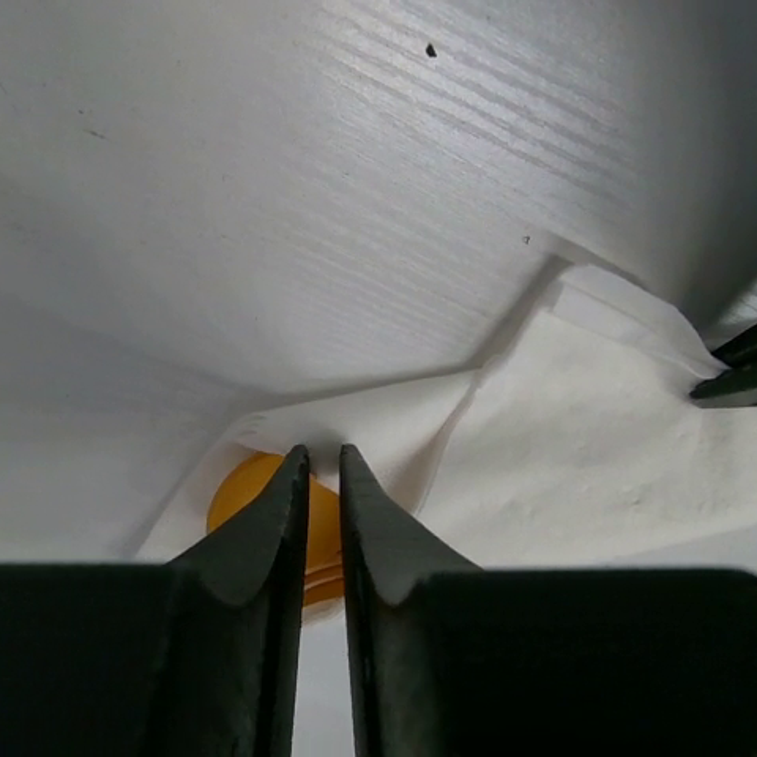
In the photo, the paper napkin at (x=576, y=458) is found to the right of the gripper.
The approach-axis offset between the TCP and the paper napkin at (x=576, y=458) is 13 millimetres.
